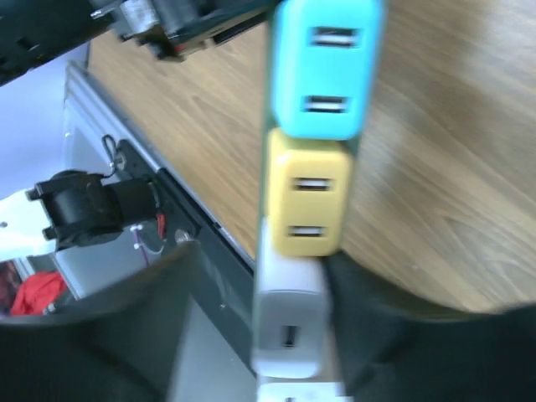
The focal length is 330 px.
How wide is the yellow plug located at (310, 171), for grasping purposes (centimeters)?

about 2.7 cm

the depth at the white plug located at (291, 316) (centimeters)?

about 11.4 cm

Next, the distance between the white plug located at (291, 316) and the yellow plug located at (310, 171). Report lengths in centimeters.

about 5.0 cm

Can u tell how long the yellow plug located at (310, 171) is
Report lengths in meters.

about 0.042 m

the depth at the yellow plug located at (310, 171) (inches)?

about 4.1 in

